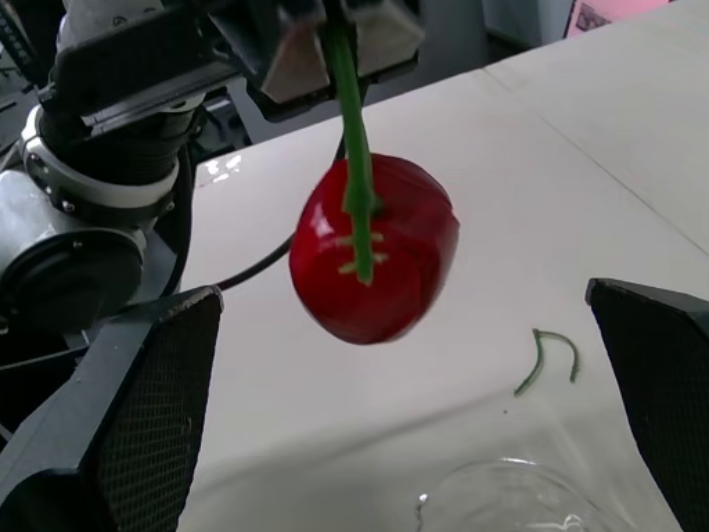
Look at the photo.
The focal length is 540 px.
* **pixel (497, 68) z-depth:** 0.689 meters
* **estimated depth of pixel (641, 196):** 0.411 meters
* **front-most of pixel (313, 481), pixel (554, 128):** Pixel (313, 481)
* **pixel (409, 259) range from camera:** 0.089 meters
